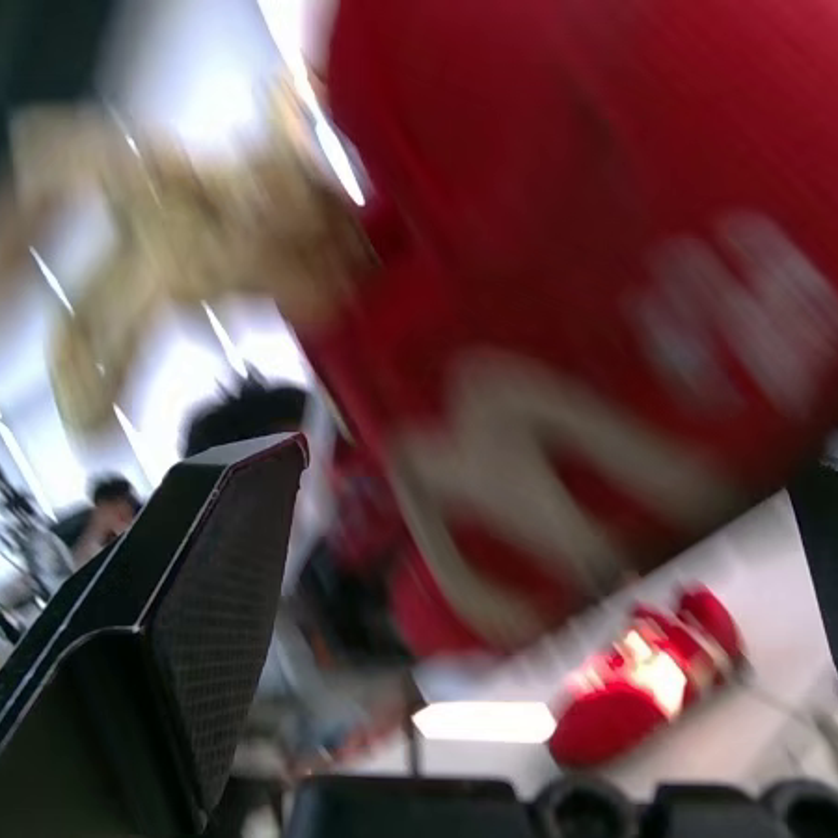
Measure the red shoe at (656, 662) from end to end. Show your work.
True size ≈ 16.1 cm
Opposite edges: (550, 744), (725, 611)
Size in the image = √((725 - 550)² + (744 - 611)²) = 220 px
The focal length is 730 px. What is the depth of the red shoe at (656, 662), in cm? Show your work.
Distance from the camera = focal length × true size / size in the image = 730 × 16.1 / 220 = 53.4 cm
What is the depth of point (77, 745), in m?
0.060
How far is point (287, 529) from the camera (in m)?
0.098
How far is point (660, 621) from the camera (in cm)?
54.8
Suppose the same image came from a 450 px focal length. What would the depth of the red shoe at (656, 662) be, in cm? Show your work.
Distance from the camera = focal length × true size / size in the image = 450 × 16.1 / 220 = 32.9 cm
